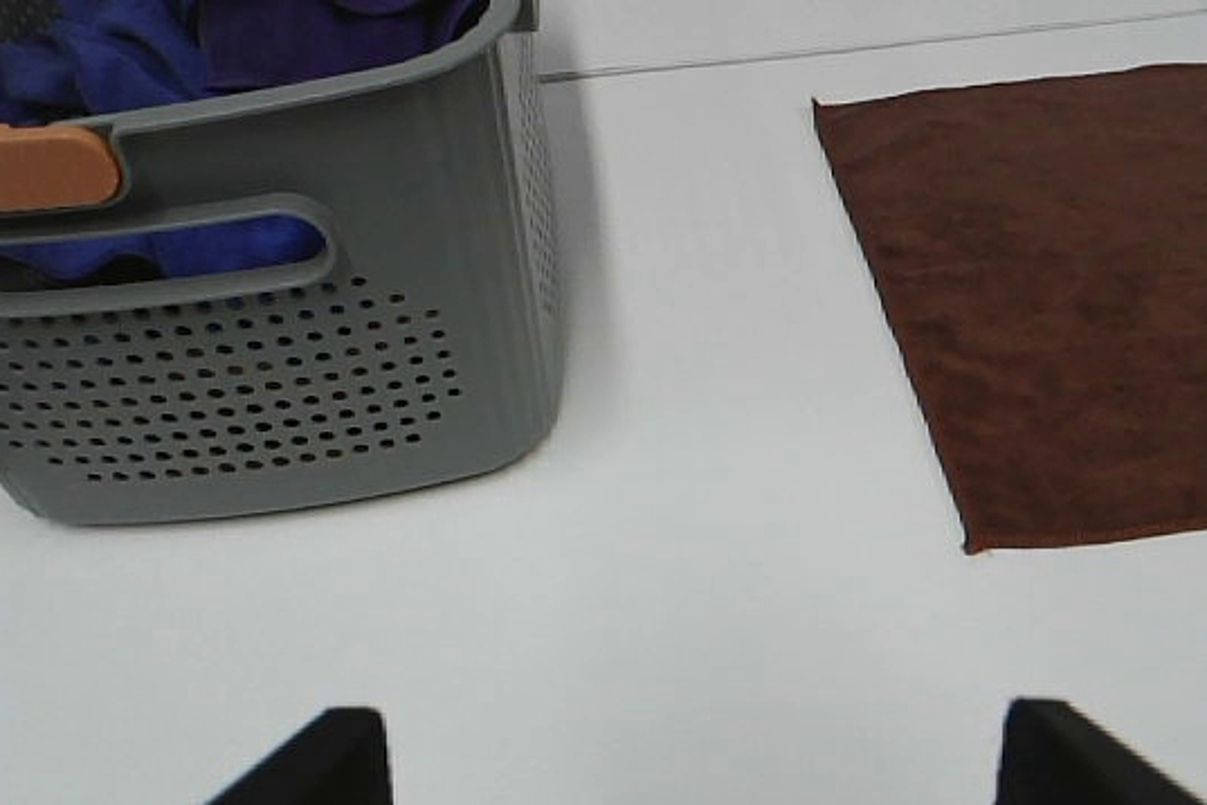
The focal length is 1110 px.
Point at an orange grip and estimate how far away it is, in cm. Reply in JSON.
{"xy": [41, 163], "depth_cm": 31.3}
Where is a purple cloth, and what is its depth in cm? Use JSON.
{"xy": [277, 41], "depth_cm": 49.7}
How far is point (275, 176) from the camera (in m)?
0.337
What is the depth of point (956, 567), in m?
0.444
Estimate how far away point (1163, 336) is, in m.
0.523
